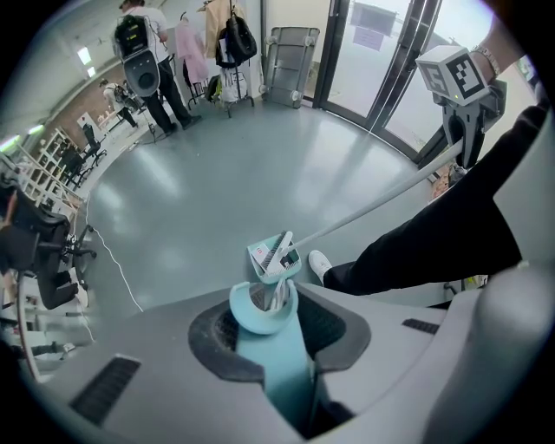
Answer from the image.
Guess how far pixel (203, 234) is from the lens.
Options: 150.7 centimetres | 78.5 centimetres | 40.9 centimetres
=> 78.5 centimetres
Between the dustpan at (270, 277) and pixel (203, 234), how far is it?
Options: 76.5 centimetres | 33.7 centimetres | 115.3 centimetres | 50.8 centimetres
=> 50.8 centimetres
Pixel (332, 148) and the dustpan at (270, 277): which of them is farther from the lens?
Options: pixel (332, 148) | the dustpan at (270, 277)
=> pixel (332, 148)
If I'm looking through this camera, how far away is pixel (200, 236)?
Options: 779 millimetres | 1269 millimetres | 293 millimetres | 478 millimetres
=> 779 millimetres
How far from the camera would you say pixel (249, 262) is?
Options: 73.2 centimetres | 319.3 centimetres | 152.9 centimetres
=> 73.2 centimetres
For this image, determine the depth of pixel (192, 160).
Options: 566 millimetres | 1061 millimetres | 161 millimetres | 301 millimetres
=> 1061 millimetres
